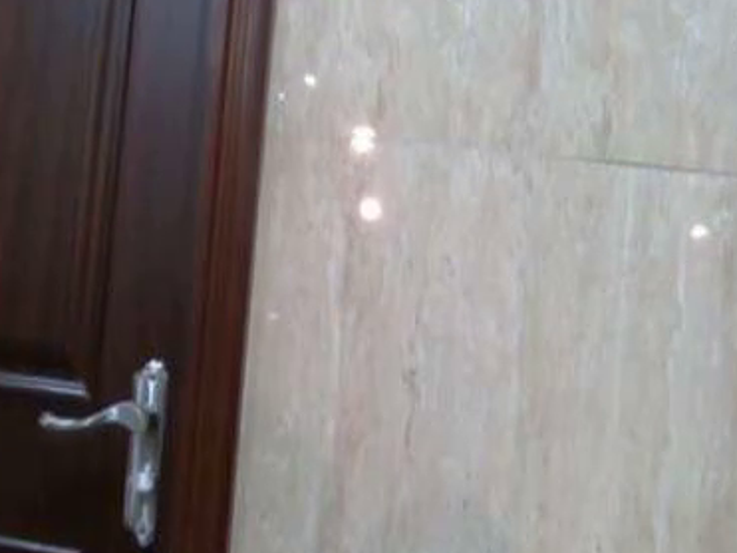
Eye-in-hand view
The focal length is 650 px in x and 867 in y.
Seen from the camera, the spot at <531, 357> lies at a depth of 23 inches.
From where the picture was taken, the spot at <378, 160> is about 24 inches away.
Seen from the camera, the spot at <614, 110> lies at a depth of 24 inches.
The distance between the lens and the spot at <20, 187> is 28 inches.
The camera is separated from the spot at <412, 225> by 24 inches.
The Euclidean distance from the spot at <412, 225> to the spot at <20, 187> measures 18 inches.
The spot at <336, 82> sits 25 inches from the camera.
